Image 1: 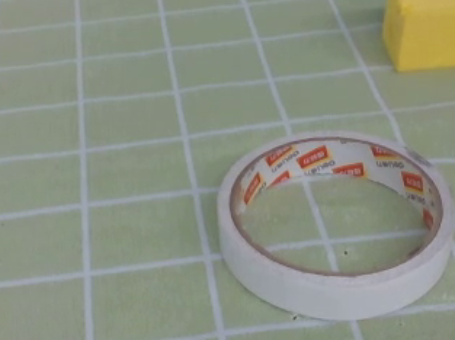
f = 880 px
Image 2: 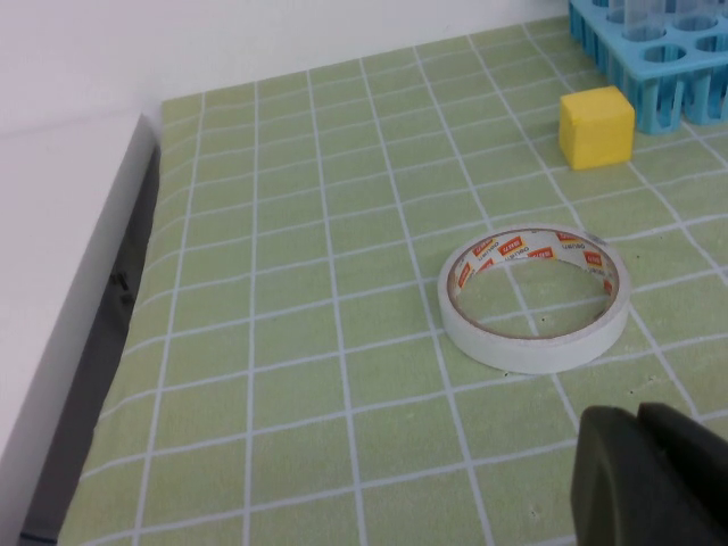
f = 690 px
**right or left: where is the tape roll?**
right

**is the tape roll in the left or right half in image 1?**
right

